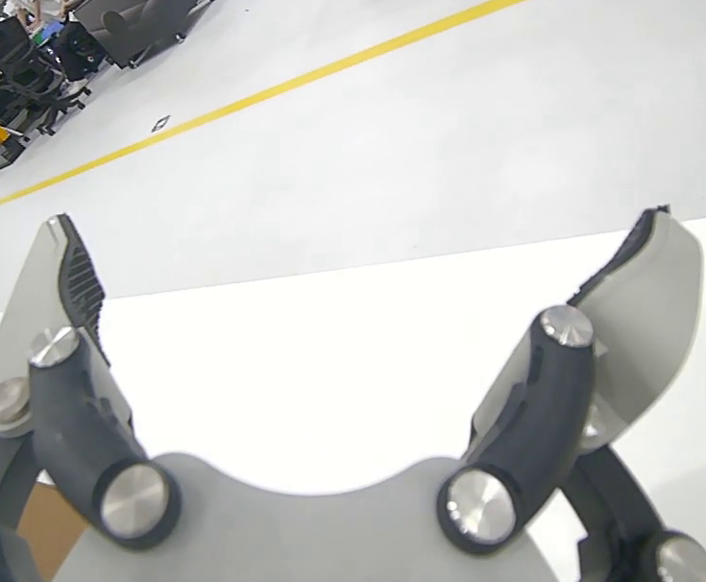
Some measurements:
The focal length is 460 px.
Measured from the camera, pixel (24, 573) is 0.073 m away.
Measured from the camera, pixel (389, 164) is 1.338 m away.
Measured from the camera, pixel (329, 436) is 0.325 m away.
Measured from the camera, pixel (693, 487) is 0.219 m away.
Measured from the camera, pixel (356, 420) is 0.320 m away.
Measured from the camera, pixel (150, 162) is 2.156 m away.
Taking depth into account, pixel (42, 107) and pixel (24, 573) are 4.240 m apart.
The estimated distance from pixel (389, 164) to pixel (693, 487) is 1.211 m.
